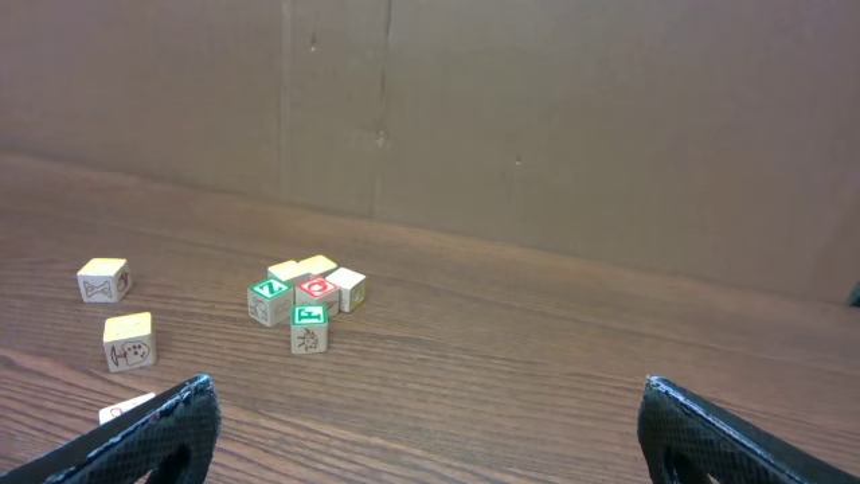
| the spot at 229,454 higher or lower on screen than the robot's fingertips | lower |
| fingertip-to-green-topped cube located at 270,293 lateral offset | left 14.5 centimeters |
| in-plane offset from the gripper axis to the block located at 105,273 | left 29.8 centimeters; down 12.2 centimeters |
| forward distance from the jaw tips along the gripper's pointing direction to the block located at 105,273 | 27.6 centimeters |
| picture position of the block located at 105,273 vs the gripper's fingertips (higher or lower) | higher |
